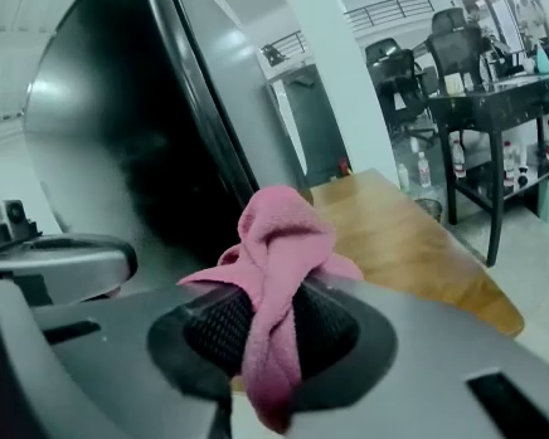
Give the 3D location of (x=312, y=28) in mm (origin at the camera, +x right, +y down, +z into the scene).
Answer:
(190, -878, 595)

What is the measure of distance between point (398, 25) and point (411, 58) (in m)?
5.792

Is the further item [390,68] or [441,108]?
[390,68]

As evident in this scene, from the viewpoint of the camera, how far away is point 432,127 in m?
1.650

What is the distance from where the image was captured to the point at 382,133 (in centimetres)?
79.8

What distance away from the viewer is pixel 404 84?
1.289 metres

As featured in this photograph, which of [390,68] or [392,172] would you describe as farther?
[390,68]

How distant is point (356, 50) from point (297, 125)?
0.726 m

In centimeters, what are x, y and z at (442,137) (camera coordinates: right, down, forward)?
(103.9, -43.9, 86.2)

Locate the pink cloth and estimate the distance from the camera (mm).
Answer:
[278,237], 99 mm

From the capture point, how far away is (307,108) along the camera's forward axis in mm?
1218

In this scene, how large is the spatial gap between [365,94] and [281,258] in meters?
0.965

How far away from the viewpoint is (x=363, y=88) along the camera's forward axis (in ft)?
2.316

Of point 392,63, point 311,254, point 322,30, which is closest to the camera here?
point 311,254

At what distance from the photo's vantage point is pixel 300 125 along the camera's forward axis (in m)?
1.302

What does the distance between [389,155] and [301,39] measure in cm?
657.9

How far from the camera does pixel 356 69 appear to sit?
66.4 centimetres

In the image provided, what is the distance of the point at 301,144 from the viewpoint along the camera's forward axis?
1.381m
